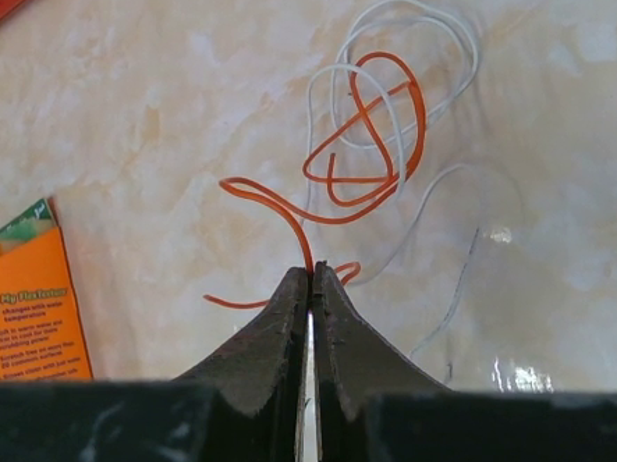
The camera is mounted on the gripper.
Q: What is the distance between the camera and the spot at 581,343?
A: 19.0 cm
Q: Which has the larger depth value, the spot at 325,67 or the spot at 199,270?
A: the spot at 199,270
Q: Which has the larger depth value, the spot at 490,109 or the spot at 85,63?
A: the spot at 85,63
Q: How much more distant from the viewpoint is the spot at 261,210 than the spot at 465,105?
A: 5.4 cm
